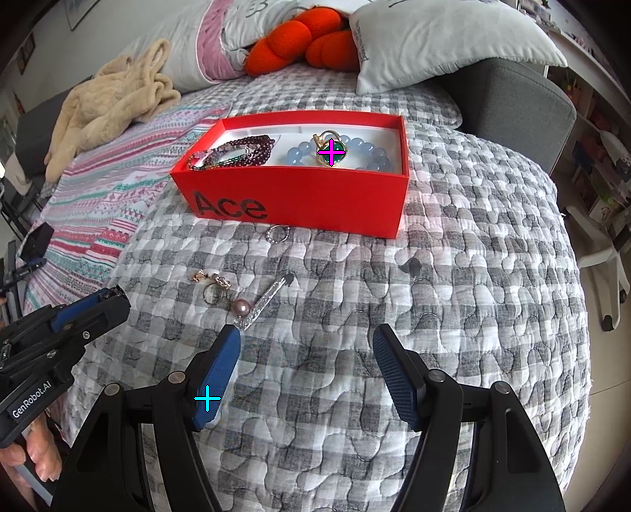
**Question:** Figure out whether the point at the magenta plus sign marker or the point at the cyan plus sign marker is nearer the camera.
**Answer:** the point at the cyan plus sign marker

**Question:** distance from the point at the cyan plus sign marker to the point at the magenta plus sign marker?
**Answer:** 6.3 inches

